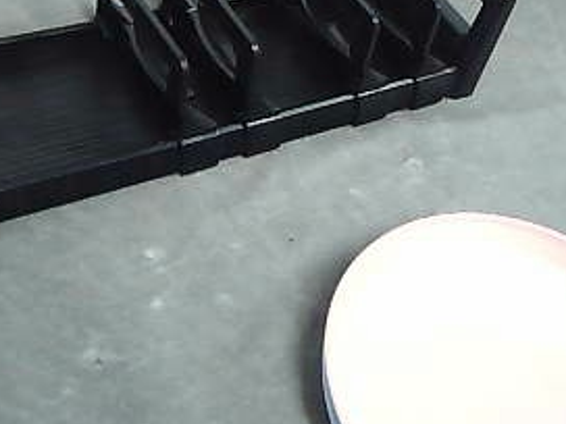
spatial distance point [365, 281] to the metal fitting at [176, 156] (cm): Metal fitting not found
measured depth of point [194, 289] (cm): 48
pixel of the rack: [103, 88]
